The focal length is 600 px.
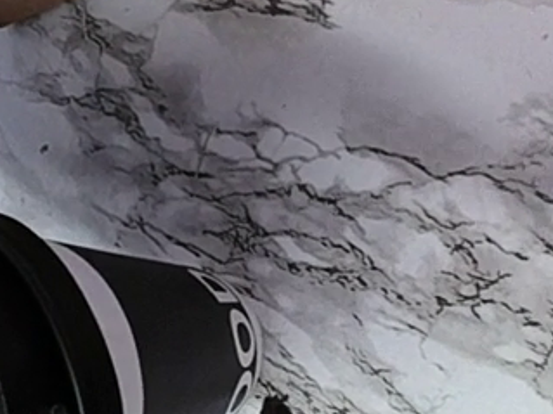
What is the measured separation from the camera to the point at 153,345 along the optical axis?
13.2cm

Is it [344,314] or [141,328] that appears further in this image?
[344,314]

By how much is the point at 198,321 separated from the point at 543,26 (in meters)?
0.148

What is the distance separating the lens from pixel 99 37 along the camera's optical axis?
25.7 centimetres

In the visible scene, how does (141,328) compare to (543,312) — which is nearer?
(141,328)

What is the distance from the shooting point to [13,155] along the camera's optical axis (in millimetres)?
271

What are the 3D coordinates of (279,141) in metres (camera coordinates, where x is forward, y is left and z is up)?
(0.221, -0.001, 0.024)

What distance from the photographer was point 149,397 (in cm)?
12.6

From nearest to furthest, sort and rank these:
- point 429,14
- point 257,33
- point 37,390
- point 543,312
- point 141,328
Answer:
point 37,390 < point 141,328 < point 543,312 < point 429,14 < point 257,33

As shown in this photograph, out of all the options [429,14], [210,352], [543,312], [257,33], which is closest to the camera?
[210,352]

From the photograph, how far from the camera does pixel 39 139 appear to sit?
0.266 m

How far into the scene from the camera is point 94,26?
0.258 metres

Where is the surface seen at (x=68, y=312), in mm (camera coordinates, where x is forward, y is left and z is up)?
(111, 40, -21)

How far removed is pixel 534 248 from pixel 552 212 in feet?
0.042

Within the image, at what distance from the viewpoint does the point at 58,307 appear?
11.0cm

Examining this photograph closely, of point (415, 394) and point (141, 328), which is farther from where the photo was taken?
point (415, 394)

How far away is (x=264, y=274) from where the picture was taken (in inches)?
8.64

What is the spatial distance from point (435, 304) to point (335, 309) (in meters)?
0.035

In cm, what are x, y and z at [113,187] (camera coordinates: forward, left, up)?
(24.7, 6.9, 0.8)

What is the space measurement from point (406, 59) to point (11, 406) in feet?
0.547

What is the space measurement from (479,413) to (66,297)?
142 millimetres

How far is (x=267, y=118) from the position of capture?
0.732ft
